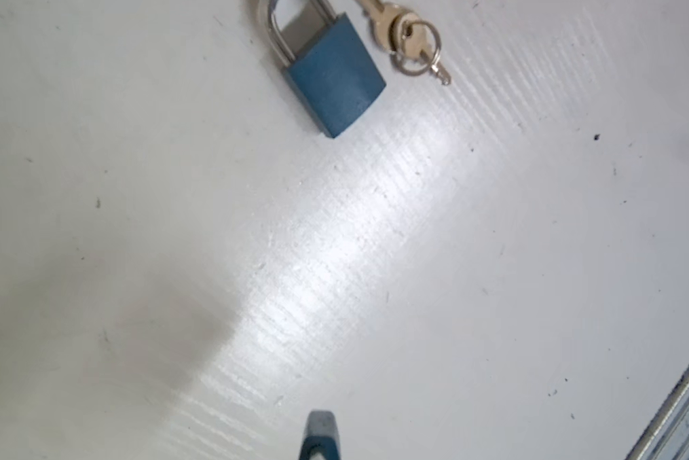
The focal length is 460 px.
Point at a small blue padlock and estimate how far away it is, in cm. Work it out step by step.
Location: (332, 73)
Opposite edges: (285, 71), (354, 28)
Span in the image = sqrt((354 - 285)**2 + (71 - 28)**2) = 81 px
Real span ~ 2.4 cm
Distance from the camera = focal length * real span / span in the image = 460 * 2.4 / 81 = 13.6 cm
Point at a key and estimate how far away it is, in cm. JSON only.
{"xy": [383, 13], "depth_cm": 14.6}
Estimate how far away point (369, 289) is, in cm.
17.1
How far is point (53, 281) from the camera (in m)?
0.126
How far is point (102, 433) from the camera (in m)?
0.142
